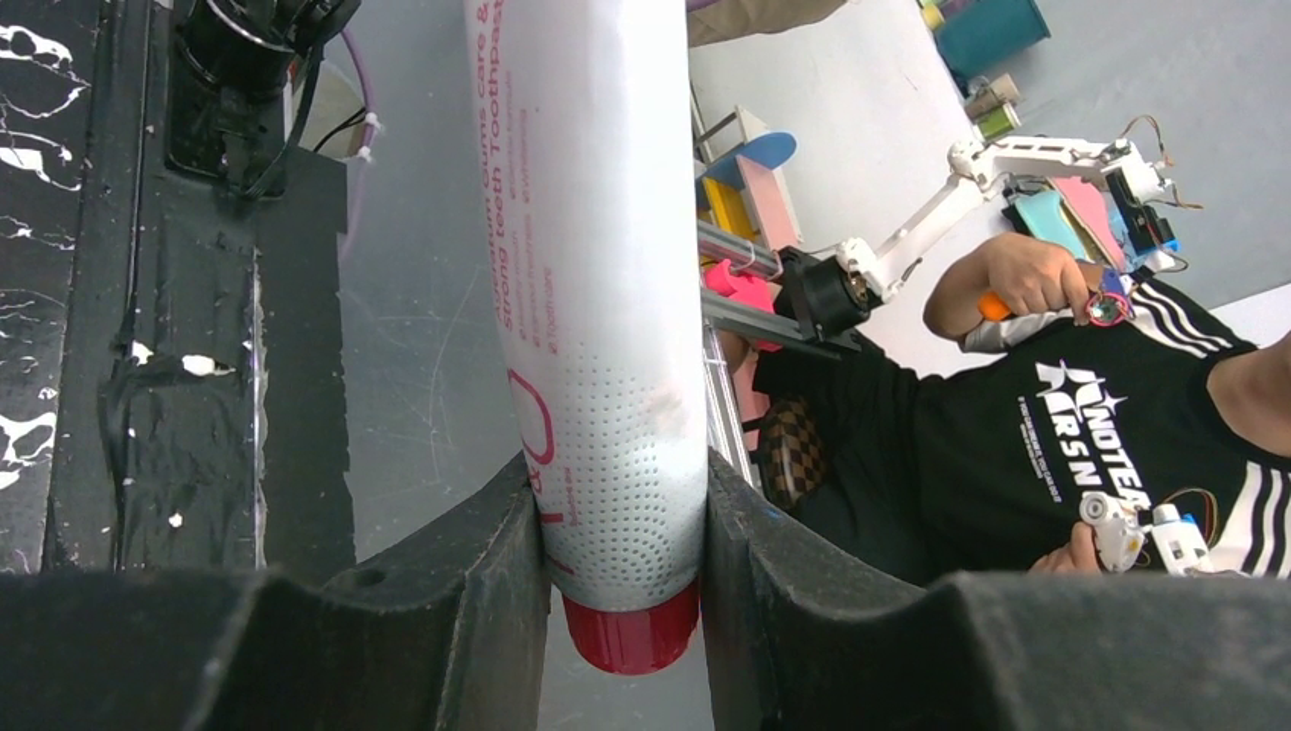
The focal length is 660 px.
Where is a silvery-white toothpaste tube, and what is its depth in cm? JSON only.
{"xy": [580, 84], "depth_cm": 7.4}
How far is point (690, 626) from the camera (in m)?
0.12
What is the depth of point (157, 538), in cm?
34.0
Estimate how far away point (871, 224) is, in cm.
221.4
